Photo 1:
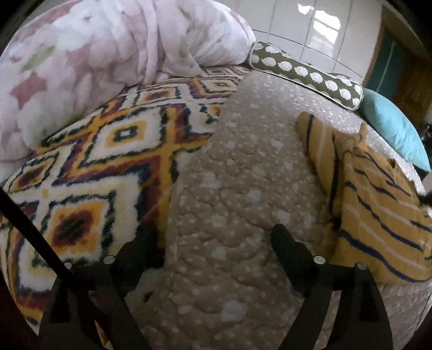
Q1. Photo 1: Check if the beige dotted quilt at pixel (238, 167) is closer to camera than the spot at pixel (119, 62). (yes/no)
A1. yes

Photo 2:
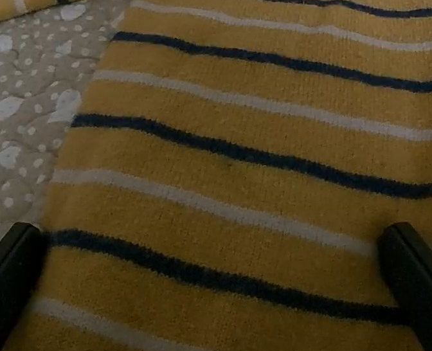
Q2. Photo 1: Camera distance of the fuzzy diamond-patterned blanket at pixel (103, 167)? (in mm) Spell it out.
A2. one hundred thirty-eight millimetres

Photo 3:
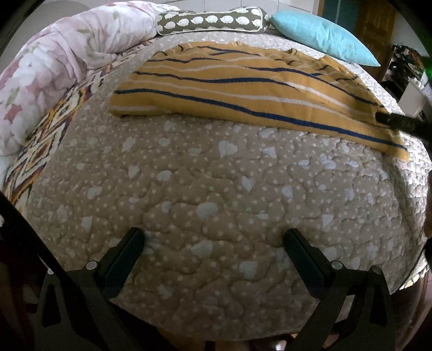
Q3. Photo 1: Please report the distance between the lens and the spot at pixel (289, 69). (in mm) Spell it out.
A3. three hundred ninety millimetres

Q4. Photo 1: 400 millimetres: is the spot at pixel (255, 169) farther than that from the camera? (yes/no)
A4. no

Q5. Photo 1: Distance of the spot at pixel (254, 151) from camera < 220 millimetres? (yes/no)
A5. yes

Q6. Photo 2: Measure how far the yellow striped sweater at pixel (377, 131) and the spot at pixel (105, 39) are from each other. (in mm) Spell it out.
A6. one hundred eighteen millimetres

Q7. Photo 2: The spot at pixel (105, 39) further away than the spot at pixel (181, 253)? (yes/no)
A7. yes

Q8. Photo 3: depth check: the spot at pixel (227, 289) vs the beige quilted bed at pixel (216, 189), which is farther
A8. the beige quilted bed at pixel (216, 189)

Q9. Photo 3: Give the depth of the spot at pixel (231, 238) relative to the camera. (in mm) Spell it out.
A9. one hundred two millimetres

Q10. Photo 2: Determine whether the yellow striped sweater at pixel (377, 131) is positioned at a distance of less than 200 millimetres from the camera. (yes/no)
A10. yes

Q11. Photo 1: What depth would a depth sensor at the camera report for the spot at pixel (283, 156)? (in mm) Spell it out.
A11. one hundred seventy millimetres

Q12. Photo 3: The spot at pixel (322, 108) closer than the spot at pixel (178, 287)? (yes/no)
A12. no

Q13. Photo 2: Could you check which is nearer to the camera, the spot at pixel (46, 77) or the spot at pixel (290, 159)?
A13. the spot at pixel (290, 159)

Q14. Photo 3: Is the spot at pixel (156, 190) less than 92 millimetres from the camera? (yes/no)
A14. no

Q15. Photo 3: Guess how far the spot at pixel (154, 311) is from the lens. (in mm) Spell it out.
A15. eighty-two millimetres

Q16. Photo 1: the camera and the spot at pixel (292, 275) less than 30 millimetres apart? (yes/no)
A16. no

